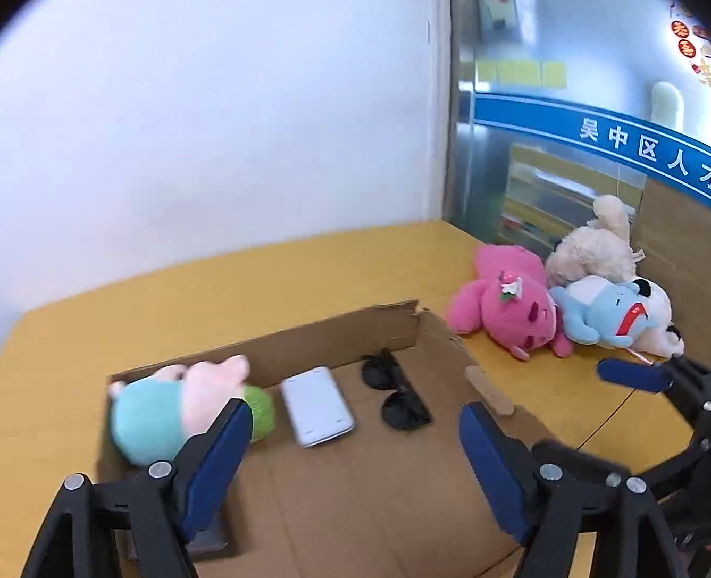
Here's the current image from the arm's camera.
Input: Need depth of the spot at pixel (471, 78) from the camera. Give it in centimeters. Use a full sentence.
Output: Relative to the camera, the spot at pixel (471, 78) sits at a depth of 80.2 centimeters.
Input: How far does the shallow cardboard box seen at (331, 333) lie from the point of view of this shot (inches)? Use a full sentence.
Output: The shallow cardboard box seen at (331, 333) lies at roughly 17.0 inches from the camera.
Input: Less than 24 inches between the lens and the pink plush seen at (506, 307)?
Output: yes
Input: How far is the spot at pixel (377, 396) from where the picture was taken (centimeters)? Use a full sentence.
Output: The depth of the spot at pixel (377, 396) is 40.7 centimeters.
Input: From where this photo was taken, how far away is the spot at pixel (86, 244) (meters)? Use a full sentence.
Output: In this image, the depth of the spot at pixel (86, 244) is roughly 0.622 meters.
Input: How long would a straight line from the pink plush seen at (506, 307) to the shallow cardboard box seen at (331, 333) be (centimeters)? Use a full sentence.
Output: The distance of the pink plush seen at (506, 307) from the shallow cardboard box seen at (331, 333) is about 26.1 centimeters.
